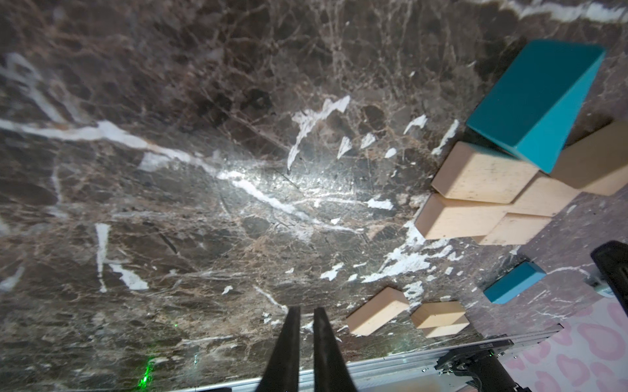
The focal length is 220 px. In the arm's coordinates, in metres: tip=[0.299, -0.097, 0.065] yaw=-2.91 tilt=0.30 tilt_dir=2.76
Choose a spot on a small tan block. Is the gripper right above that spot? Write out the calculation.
Small tan block: pixel (480, 174)
Going straight down, the gripper lands at: (285, 228)
Gap right in the picture ≈ 0.113 m
Gap up in the picture ≈ 0.031 m
Picture right, in the arm's axes = (cos(yaw), sin(yaw)) = (cos(-2.91), sin(-2.91)) = (-0.973, -0.230)
Picture up, in the arm's axes = (-sin(yaw), cos(yaw)) = (0.230, -0.973)
Move = gap right × picture right + gap up × picture up = 0.113 × (-0.973, -0.230) + 0.031 × (0.230, -0.973) = (-0.103, -0.056) m
Goal = tip + move = (0.299, -0.097) + (-0.103, -0.056) = (0.196, -0.153) m
Distance to move = √((-0.103)² + (-0.056)²) = 0.117 m
Lined up (within 0.02 m)? 0.117 ≥ 0.02, so no
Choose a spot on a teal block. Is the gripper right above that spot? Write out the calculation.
Teal block: pixel (526, 274)
Going straight down, the gripper lands at: (285, 228)
Gap right in the picture ≈ 0.265 m
Gap up in the picture ≈ -0.117 m
Picture right, in the arm's axes = (cos(yaw), sin(yaw)) = (cos(-2.91), sin(-2.91)) = (-0.973, -0.230)
Picture up, in the arm's axes = (-sin(yaw), cos(yaw)) = (0.230, -0.973)
Move = gap right × picture right + gap up × picture up = 0.265 × (-0.973, -0.230) + (-0.117) × (0.230, -0.973) = (-0.285, 0.053) m
Goal = tip + move = (0.299, -0.097) + (-0.285, 0.053) = (0.014, -0.044) m
Distance to move = √((-0.285)² + 0.053²) = 0.290 m
Lined up (within 0.02 m)? 0.290 ≥ 0.02, so no
